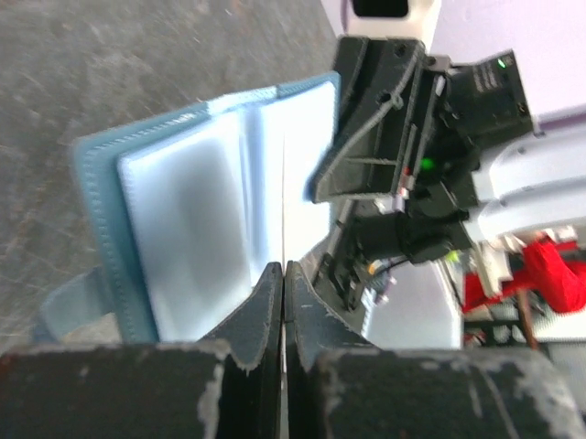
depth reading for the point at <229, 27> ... 386mm
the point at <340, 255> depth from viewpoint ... 477mm
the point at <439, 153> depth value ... 361mm
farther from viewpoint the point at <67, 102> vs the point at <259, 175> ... the point at <67, 102>
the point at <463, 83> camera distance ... 305mm
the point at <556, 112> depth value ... 344mm
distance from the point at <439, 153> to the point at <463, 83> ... 72mm
